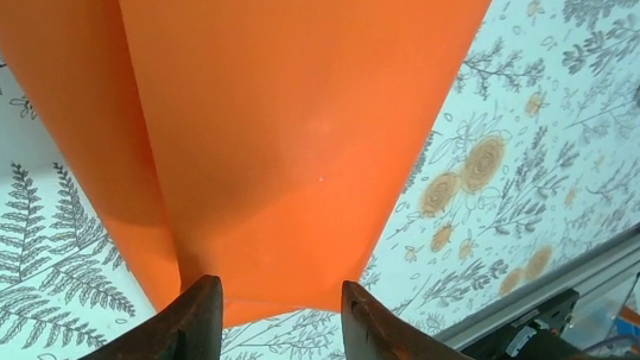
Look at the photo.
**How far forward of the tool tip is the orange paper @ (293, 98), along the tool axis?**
5.6 centimeters

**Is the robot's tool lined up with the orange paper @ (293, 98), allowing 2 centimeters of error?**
no

